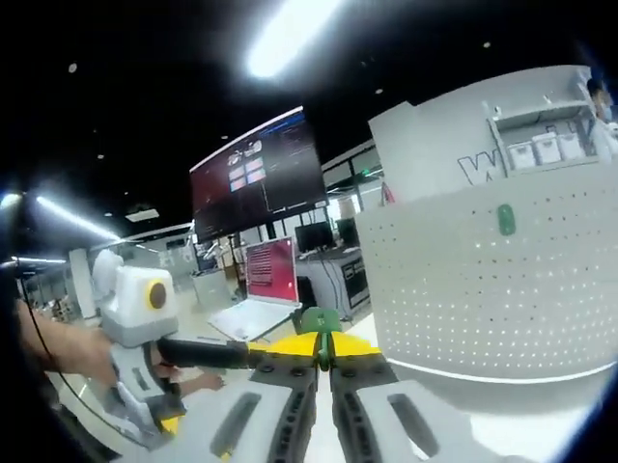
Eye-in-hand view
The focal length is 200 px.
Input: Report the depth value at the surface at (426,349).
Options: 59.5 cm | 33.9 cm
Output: 33.9 cm
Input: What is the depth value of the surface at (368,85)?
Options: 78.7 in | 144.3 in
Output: 78.7 in
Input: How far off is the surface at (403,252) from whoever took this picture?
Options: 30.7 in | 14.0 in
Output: 14.0 in
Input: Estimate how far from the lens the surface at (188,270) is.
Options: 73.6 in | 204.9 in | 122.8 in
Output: 204.9 in
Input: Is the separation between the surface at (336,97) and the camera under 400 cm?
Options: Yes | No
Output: Yes
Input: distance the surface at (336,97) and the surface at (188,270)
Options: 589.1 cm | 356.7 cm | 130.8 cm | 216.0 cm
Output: 589.1 cm
